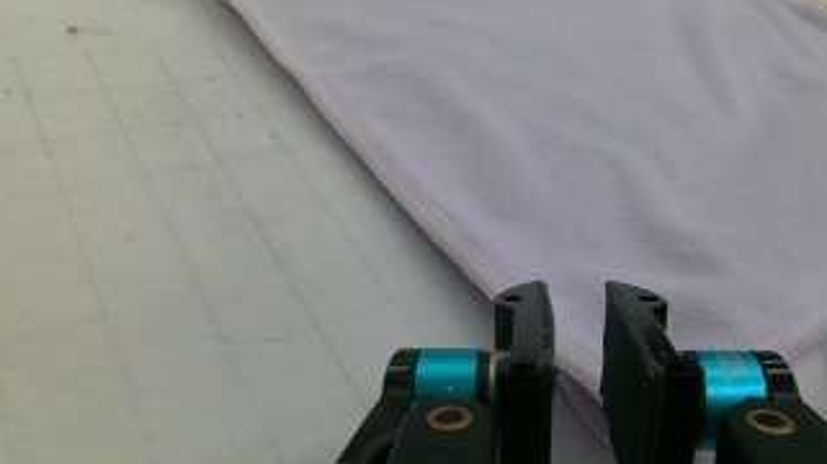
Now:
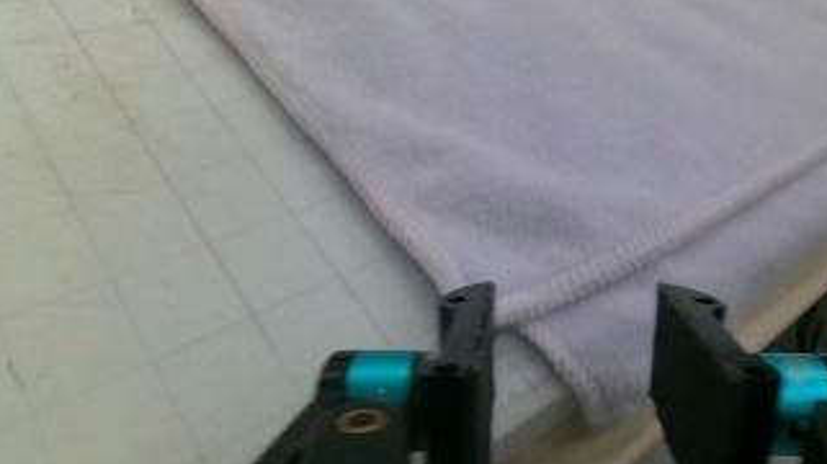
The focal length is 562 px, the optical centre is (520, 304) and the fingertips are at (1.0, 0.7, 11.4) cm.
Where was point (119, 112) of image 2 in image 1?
[266, 247]
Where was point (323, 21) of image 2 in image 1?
[441, 141]
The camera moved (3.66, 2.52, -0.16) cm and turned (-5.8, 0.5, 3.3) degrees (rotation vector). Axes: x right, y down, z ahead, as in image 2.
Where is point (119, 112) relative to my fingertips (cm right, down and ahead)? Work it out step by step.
In image 1: (266, 247)
Lens distortion: small
Without the rotation = (266, 247) rotated by (5.8, -0.5, -3.3) degrees = (252, 204)
Disparity in x = 252 - 119 = 133 px
Pixels from centre = 252 - 520 = -268 px
Depth = (focal length · move right - pixels from centre · move ahead) / disparity = (562 · 3.66 - (-268) · (-0.16)) / 133 = (2056.92 - 42.88) / 133 = 2014.04 / 133 = 15.1 cm
Right of the camera ≈ -10.9 cm
Down from the camera ≈ -5.3 cm
Offset = (right, down, depth) - fingertips = (-10.9, -5.3, 15.1) - (1.0, 0.7, 11.4) = (-11.9, -6.0, 3.7) cm
Between the fingers? no
